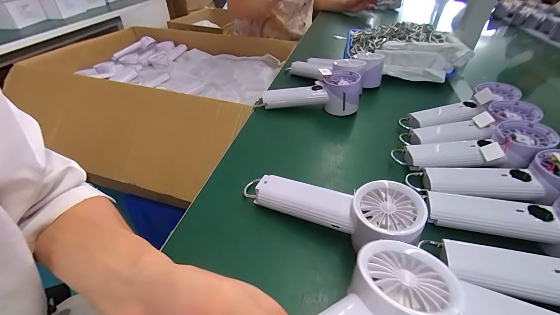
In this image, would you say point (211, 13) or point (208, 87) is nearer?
point (208, 87)

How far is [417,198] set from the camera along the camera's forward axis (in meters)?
0.242

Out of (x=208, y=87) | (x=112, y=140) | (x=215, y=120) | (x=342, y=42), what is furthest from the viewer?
(x=342, y=42)

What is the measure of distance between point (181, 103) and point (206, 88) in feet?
0.822

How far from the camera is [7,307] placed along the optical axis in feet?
0.673

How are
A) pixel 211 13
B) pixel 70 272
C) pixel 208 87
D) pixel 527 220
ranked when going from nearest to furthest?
pixel 70 272 < pixel 527 220 < pixel 208 87 < pixel 211 13

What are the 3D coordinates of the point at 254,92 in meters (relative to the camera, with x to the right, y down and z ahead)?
(-0.074, -0.191, 0.765)

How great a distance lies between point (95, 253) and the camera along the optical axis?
21.2 centimetres

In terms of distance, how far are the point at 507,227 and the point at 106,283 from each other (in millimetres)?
364

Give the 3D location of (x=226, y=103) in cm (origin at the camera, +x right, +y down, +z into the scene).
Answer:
(-10.9, -10.9, 52.9)

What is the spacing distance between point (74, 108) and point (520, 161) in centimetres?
80.6

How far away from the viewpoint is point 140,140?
593 millimetres

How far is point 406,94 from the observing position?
0.546 meters

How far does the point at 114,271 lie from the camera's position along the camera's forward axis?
0.612 feet

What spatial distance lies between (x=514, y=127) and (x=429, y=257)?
30.1cm

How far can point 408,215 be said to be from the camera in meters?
0.235

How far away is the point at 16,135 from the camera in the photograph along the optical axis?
0.727 feet

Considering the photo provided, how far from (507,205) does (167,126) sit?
58.4cm

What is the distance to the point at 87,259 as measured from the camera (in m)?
0.210

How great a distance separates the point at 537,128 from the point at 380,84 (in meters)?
0.296

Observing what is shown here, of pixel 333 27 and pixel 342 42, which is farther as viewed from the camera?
pixel 333 27

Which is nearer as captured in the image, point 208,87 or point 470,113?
point 470,113

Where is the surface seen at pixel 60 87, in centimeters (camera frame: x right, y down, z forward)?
(-48.1, -15.3, 57.3)
